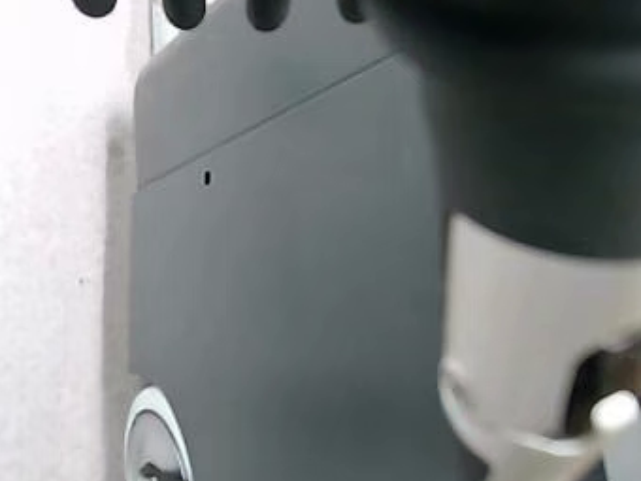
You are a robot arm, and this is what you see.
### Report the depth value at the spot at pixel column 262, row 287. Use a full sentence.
Looking through the camera, the spot at pixel column 262, row 287 is about 0.327 metres away.

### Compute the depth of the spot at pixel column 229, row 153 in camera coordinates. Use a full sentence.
In camera coordinates, the spot at pixel column 229, row 153 has a depth of 0.366 metres.

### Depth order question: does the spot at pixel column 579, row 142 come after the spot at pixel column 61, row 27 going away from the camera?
No

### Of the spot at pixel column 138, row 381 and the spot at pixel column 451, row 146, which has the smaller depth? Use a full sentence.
Of the spot at pixel column 138, row 381 and the spot at pixel column 451, row 146, the shallower in depth is the spot at pixel column 451, row 146.

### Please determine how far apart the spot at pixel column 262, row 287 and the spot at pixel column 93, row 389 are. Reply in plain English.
Straight-line distance, the spot at pixel column 262, row 287 to the spot at pixel column 93, row 389: 0.260 metres.

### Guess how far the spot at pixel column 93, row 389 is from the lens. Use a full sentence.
In this image, the depth of the spot at pixel column 93, row 389 is roughly 0.498 metres.

